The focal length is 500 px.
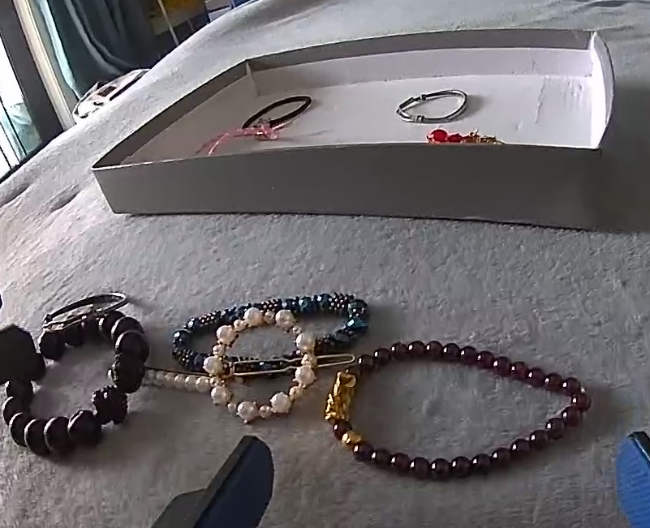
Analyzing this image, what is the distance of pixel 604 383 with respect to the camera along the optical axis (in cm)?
12.4

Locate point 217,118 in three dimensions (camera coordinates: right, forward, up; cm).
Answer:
(-9.1, 39.2, 11.8)

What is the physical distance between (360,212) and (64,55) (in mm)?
2021

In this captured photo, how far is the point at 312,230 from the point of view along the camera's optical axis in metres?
0.230

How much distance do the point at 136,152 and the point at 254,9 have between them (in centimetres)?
56.7

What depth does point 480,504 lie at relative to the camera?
0.357 ft

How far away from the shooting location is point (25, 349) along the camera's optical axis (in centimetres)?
15.6

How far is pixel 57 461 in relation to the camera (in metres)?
0.162

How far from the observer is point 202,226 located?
0.266m

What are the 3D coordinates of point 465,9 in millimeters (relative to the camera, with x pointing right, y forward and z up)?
(159, 559, 328)

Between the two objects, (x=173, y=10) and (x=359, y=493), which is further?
(x=173, y=10)

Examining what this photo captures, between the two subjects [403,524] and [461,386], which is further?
[461,386]

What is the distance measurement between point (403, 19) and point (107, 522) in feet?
1.981

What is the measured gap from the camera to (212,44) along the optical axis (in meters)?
0.688

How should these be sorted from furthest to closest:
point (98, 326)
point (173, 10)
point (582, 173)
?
1. point (173, 10)
2. point (98, 326)
3. point (582, 173)

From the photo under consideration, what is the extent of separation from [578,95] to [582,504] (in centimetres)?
26.2

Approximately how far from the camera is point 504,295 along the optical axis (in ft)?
0.538

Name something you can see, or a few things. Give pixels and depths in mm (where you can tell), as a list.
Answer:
- grey tray (355, 187): 216 mm
- large dark bead bracelet (71, 390)
- blue bead bracelet (270, 329)
- pearl hair clip (258, 374): 166 mm
- maroon bead bracelet (470, 414)
